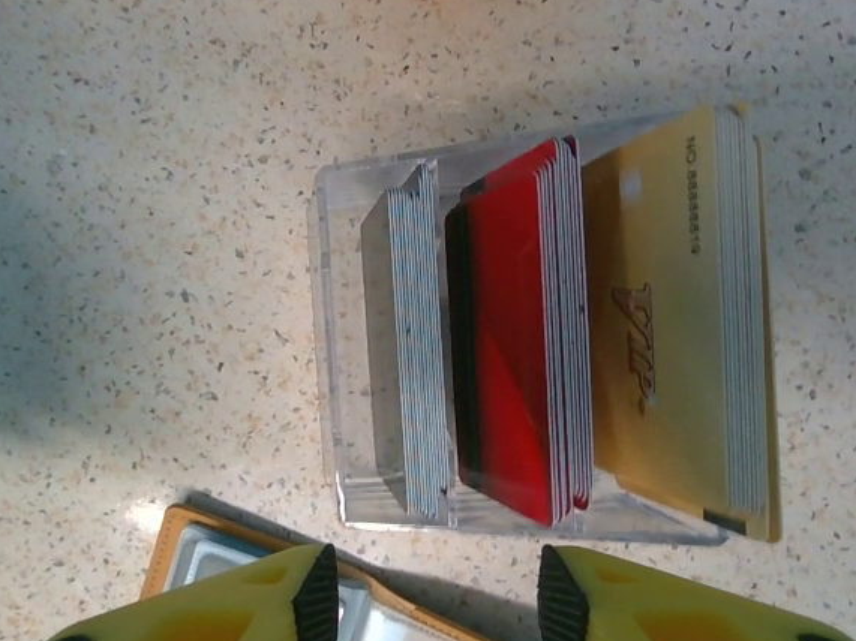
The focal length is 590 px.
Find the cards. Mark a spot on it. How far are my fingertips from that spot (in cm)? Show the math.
Where the fingertips would meet: at (438, 574), depth ~ 9.3 cm
Cards: at (525, 336), depth ~ 14.4 cm
Forward = object depth - fingertip depth = 14.4 - 9.3 = 5.1 cm
Right of the fingertips ~ 2.2 cm
Down from the fingertips ~ -4.0 cm
Distance = sqrt(forward**2 + right**2 + down**2) = sqrt(5.1**2 + 2.2**2 + (-4.0)**2) = 6.8 cm
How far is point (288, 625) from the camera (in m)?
0.067
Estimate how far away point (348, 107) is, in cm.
20.7
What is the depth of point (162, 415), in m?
0.222
